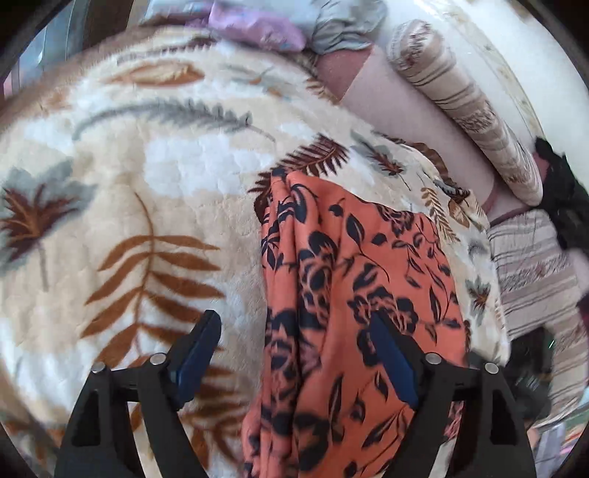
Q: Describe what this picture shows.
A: A gripper with black and blue fingers reaches towards an orange garment with dark flowers on a cream blanket printed with leaves, with striped cushions and other cloths behind.
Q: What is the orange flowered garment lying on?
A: A leaf-print blanket
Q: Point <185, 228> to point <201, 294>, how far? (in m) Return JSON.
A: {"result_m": 0.051}
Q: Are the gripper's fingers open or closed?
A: Open
